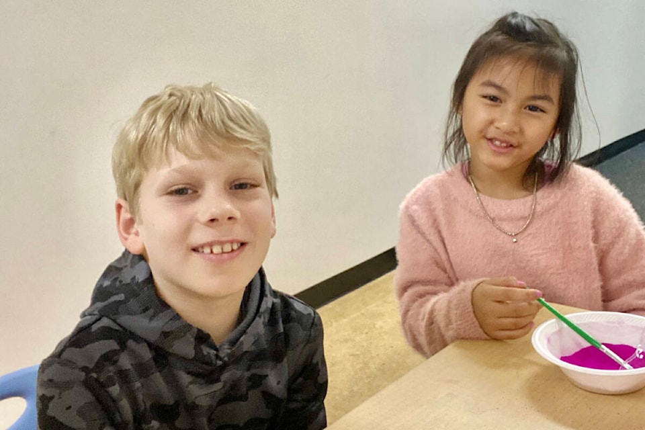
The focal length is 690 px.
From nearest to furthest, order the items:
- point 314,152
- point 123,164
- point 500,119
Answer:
1. point 123,164
2. point 500,119
3. point 314,152

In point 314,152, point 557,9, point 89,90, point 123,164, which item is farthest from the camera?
point 557,9

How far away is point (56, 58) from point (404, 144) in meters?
1.55

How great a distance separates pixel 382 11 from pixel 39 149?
4.67ft

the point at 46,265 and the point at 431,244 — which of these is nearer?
the point at 431,244

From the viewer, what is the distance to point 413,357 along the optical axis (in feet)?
7.38

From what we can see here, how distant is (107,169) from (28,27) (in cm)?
40

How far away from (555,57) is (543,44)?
0.03 m

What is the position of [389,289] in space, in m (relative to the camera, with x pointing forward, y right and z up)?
(2.76, 0.27, -0.30)

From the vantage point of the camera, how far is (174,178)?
2.88 feet

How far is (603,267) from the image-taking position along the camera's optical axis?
1.30 metres

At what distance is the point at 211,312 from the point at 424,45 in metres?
2.11

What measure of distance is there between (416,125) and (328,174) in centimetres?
58

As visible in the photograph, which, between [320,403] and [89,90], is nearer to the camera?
[320,403]

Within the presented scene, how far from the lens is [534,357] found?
944 millimetres

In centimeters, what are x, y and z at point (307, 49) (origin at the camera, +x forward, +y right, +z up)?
(230, -5, 55)

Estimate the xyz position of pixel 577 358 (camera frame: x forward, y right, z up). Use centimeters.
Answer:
(91, 34, -19)

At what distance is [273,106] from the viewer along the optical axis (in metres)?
2.21

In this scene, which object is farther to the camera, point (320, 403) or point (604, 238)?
point (604, 238)

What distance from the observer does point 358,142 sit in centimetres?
260

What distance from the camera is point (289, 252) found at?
2.39m

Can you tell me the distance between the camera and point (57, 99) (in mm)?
1661

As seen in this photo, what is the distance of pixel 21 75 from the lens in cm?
158
